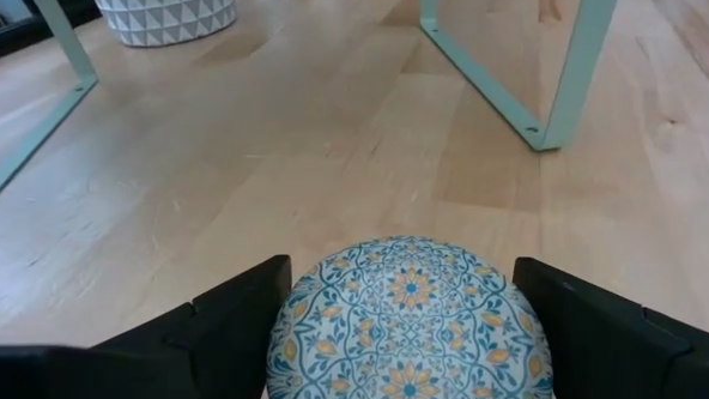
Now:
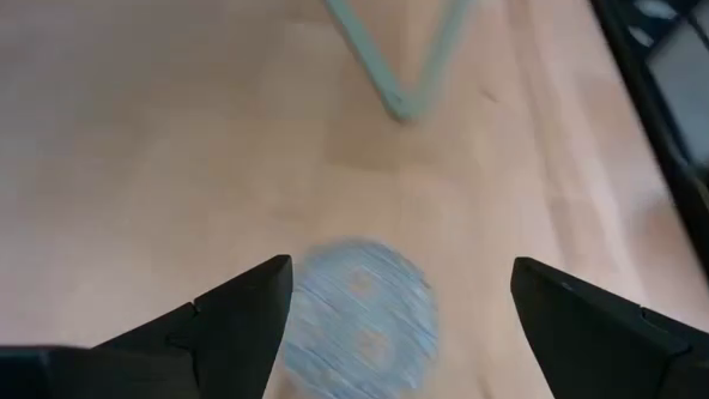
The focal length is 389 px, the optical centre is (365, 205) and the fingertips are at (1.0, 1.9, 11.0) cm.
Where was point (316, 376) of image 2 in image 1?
out of view
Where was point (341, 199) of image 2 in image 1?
[457, 237]
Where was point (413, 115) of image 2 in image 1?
[554, 144]
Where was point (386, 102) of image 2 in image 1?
[519, 134]
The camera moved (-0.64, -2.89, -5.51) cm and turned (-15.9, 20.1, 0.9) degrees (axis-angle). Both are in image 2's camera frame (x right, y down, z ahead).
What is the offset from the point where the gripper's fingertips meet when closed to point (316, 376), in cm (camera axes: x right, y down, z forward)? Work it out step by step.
Match in image 1: out of view, so can't triangulate
Estimated depth ≈ 16.3 cm
Right of the camera = (x - centre x) × depth / focal length = (316 - 365) × 16.3 / 389 = -2.1 cm
Down from the camera = (y - centre y) × depth / focal length = (376 - 205) × 16.3 / 389 = 7.2 cm
From the fingertips = (right, down, depth) - fingertips = (-2.1, 7.2, 16.3) - (1.0, 1.9, 11.0) = (-3.1, 5.3, 5.3) cm
Would closing now pinch that exact spot? no
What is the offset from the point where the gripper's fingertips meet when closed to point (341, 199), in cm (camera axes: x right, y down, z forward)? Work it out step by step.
Match in image 1: (457, 237)
Lens distortion: small
Corrected for the turn = (457, 237) rotated by (15.9, -20.1, -0.9) degrees = (318, 127)
Shift in y = 127 - 199 = -72 px
Pixels from centre = 127 - 205 = -78 px
Depth = (focal length × move down - pixels from centre × move ahead) / shift = (389 × (-2.89) - (-78) × (-5.51)) / (-72) = (-1124.21 - 429.78) / (-72) = -1553.99 / (-72) = 21.6 cm
Right of the camera = (x - centre x) × depth / focal length = (341 - 365) × 21.6 / 389 = -1.3 cm
Down from the camera = (y - centre y) × depth / focal length = (199 - 205) × 21.6 / 389 = -0.3 cm
From the fingertips = (right, down, depth) - fingertips = (-1.3, -0.3, 21.6) - (1.0, 1.9, 11.0) = (-2.3, -2.2, 10.6) cm
Would closing now pinch that exact spot? no
